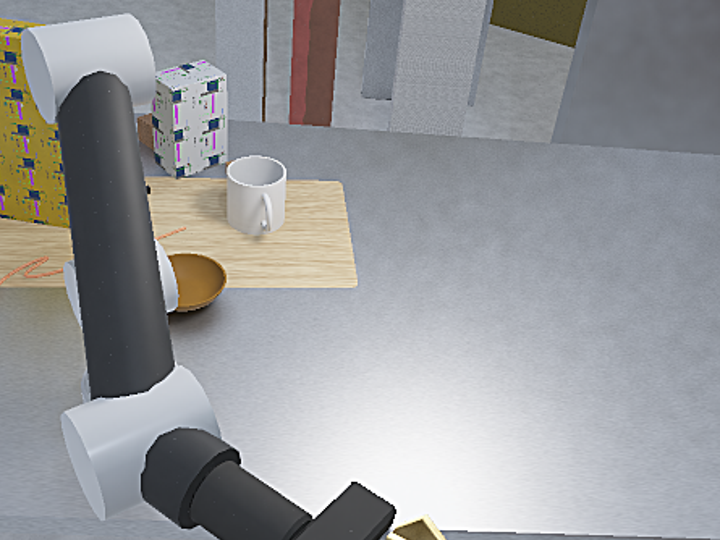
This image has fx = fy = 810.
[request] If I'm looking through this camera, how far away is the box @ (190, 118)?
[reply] 1.31 metres.
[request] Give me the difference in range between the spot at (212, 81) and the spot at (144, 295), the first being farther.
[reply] 0.66 metres.
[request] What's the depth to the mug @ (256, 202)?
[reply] 1.22 metres.
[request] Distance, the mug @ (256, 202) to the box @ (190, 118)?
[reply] 0.21 metres.
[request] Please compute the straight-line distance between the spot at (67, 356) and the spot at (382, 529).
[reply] 0.59 metres.
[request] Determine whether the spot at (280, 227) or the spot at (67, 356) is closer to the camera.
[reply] The spot at (67, 356).
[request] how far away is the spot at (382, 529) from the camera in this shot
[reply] 0.58 metres.
